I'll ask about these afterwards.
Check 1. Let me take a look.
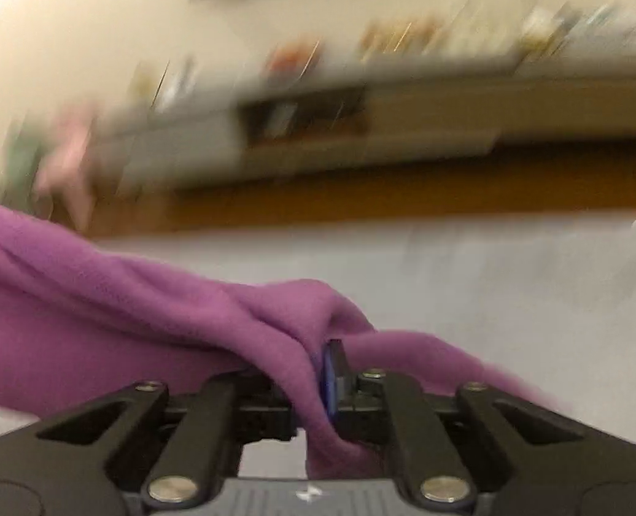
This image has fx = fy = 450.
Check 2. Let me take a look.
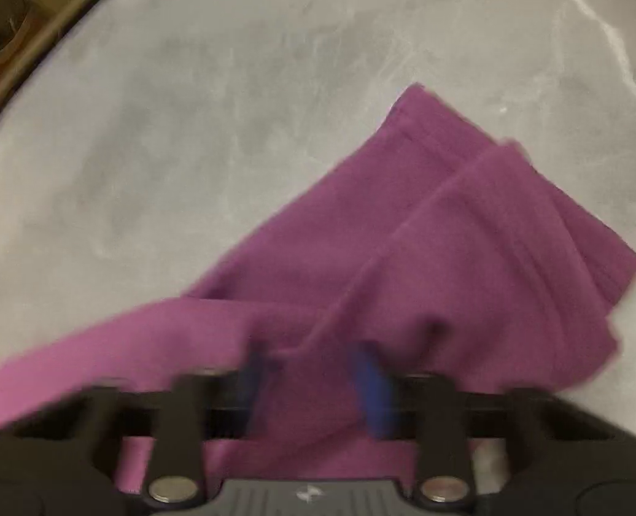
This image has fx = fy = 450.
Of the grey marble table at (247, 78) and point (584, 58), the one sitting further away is the grey marble table at (247, 78).
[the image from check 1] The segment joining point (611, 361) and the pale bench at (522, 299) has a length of 0.13 metres.
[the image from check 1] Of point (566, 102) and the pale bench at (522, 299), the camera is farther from point (566, 102).
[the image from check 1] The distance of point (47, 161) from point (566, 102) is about 2.71 metres.
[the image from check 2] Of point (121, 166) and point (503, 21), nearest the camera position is point (503, 21).
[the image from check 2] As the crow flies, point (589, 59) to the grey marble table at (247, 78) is 0.20 metres.
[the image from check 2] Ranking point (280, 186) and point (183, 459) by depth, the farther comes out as point (280, 186).
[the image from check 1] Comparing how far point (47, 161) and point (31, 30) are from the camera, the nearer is point (31, 30).
